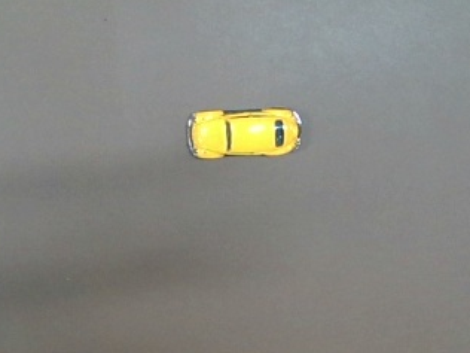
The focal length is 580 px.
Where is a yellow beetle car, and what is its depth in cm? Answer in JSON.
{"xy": [269, 130], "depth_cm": 57.5}
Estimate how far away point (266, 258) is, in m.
0.628
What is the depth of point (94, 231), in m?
0.627
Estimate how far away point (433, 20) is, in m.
0.570
